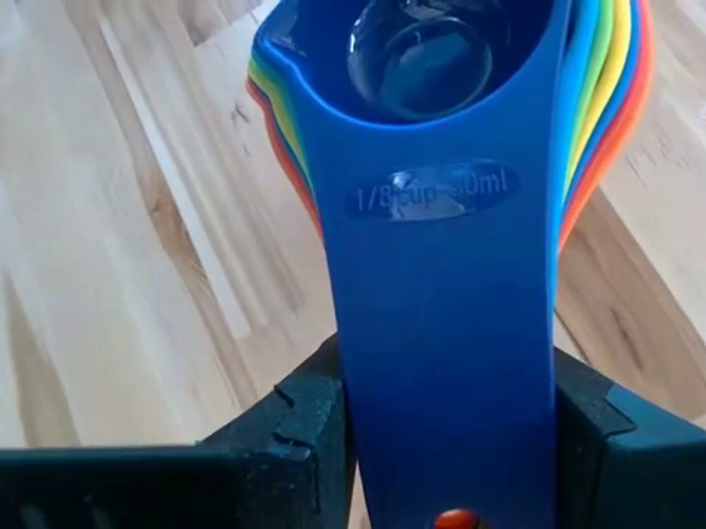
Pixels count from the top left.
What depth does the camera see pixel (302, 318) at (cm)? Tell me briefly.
Seen from the camera, pixel (302, 318) lies at a depth of 22.1 centimeters.
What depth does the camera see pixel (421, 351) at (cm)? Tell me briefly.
Seen from the camera, pixel (421, 351) lies at a depth of 7.6 centimeters.
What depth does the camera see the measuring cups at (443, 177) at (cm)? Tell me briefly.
Seen from the camera, the measuring cups at (443, 177) lies at a depth of 7.2 centimeters.
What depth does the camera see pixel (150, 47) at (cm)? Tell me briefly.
Seen from the camera, pixel (150, 47) lies at a depth of 27.0 centimeters.
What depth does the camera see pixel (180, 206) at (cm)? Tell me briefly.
Seen from the camera, pixel (180, 206) lies at a depth of 24.8 centimeters.
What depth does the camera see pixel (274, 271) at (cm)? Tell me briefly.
Seen from the camera, pixel (274, 271) lies at a depth of 22.9 centimeters.
